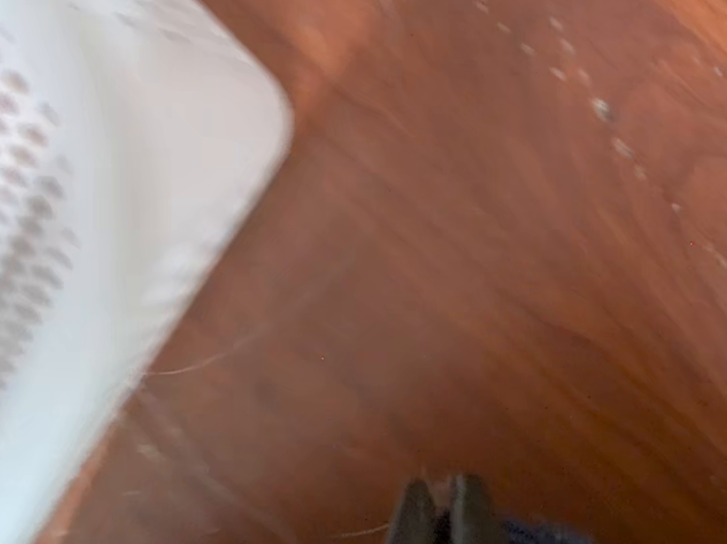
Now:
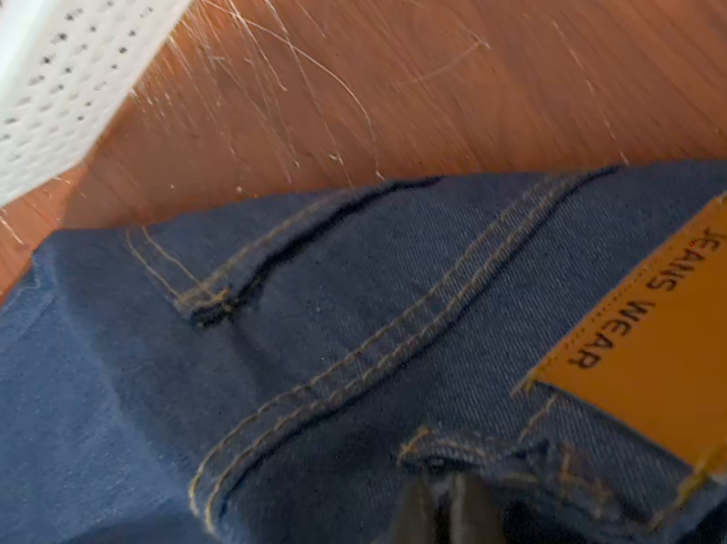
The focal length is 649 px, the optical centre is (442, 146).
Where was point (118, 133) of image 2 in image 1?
out of view
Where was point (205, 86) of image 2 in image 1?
[122, 522]
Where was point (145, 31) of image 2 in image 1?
[37, 511]
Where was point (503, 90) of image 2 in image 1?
out of view
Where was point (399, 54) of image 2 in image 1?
[338, 504]
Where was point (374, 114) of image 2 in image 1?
out of view
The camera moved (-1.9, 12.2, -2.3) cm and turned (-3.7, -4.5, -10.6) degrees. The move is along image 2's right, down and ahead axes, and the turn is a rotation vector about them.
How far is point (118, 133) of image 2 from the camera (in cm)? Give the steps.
Same point in image 1: out of view, so can't triangulate
Depth by eye ≈ 32.3 cm
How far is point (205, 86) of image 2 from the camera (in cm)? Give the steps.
Same point in image 1: (122, 522)
Lens distortion: small, but non-square pixels can throw off triangulation
Depth by eye ≈ 29.2 cm
